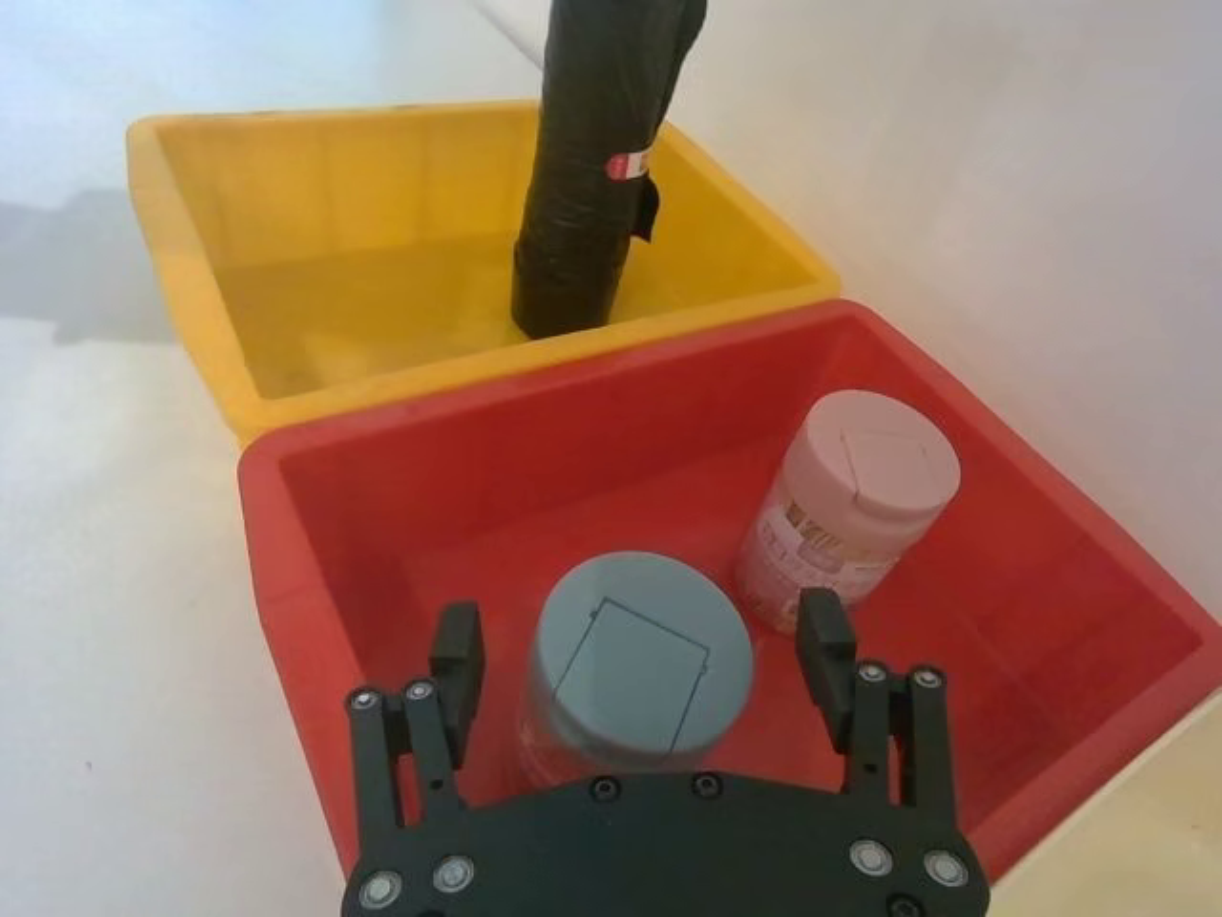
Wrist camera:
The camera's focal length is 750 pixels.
Operator: please estimate depth for the pink-lidded jar at <844, 501>
Options: 18.1 inches | 4.0 inches | 8.5 inches | 38.6 inches
Robot: 8.5 inches
Operator: Give the 3D distance separating the pink-lidded jar at <844, 501> and the blue-lidded jar at <629, 660>.
Options: 3.5 inches | 2.3 inches
Robot: 3.5 inches
Operator: Ignore everything else; how wide is the pink-lidded jar at <844, 501>?
Options: 1.8 inches | 2.6 inches
Robot: 1.8 inches
Operator: Work out how far the blue-lidded jar at <629, 660> is from the camera's viewpoint.
Options: 6.3 inches | 3.1 inches
Robot: 6.3 inches
Operator: In the real world, how long is the pink-lidded jar at <844, 501>?
Options: 3.3 inches | 1.0 inches | 1.8 inches | 6.2 inches
Robot: 3.3 inches
